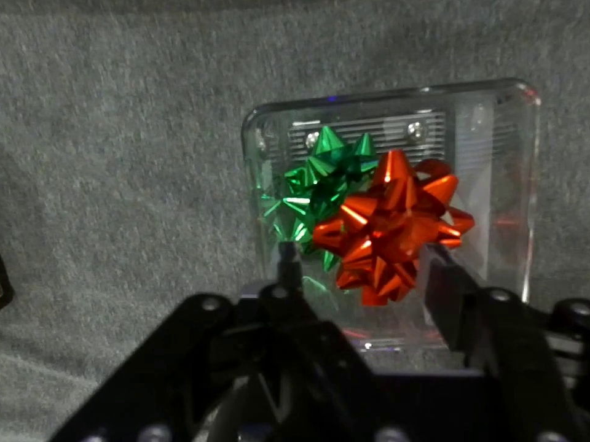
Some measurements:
**Question:** Relative to the camera, is the spot at x=169, y=82 nearer than the spot at x=343, y=350?
**Answer:** no

**Question:** Range to the spot at x=306, y=174 in m? Number only.
**Answer:** 0.223

**Question:** What is the true 3D distance from the spot at x=0, y=405 to the spot at x=162, y=309 in m? Number only.
**Answer:** 0.147

